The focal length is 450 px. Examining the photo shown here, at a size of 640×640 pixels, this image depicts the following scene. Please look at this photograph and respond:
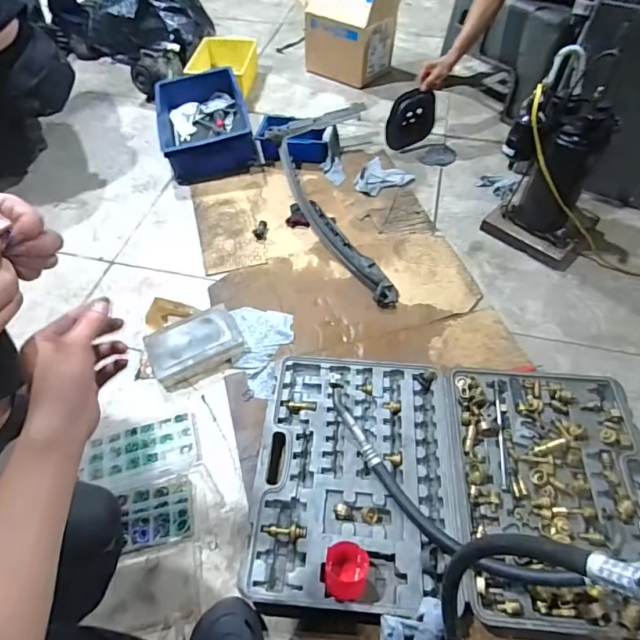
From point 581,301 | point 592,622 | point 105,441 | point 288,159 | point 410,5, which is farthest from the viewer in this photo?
point 410,5

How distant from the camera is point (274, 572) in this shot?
0.728 metres

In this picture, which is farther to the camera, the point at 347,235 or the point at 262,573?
the point at 347,235

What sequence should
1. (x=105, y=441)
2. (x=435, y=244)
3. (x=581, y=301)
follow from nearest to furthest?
1. (x=105, y=441)
2. (x=581, y=301)
3. (x=435, y=244)

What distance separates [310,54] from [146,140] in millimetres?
786

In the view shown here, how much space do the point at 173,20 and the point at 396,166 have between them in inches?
45.31

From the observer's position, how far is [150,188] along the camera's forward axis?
1.389m

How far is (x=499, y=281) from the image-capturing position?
3.795 ft

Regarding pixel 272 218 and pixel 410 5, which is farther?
pixel 410 5

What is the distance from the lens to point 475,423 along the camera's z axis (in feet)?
2.836

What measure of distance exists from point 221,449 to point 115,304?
0.482 metres

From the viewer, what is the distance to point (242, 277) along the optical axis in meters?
1.163

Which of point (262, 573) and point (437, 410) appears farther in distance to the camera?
point (437, 410)

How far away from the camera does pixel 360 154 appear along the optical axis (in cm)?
148.5

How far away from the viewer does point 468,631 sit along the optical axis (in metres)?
0.699

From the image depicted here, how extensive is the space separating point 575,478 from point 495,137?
1233 mm

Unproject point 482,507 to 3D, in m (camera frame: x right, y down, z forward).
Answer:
(0.279, 0.322, 0.774)

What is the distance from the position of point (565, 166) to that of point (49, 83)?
1402 millimetres

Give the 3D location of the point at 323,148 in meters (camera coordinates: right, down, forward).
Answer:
(0.012, -0.556, 1.461)

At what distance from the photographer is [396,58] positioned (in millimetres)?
2163

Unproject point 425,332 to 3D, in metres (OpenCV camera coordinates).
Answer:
(0.248, 0.029, 1.054)

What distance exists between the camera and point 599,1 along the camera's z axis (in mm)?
1117

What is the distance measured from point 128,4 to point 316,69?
816 mm
